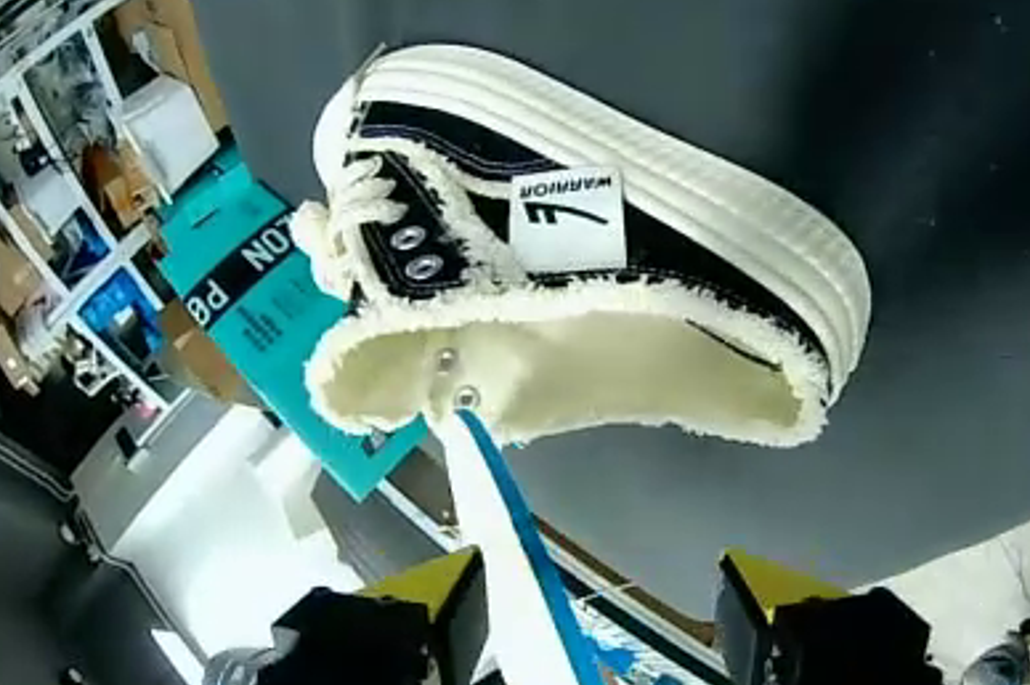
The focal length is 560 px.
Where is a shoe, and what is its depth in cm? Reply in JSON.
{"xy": [545, 266], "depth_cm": 15.6}
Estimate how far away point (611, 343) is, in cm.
19.5
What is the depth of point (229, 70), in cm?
38.2
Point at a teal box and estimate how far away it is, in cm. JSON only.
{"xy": [232, 261], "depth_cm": 45.6}
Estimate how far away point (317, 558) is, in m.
2.649
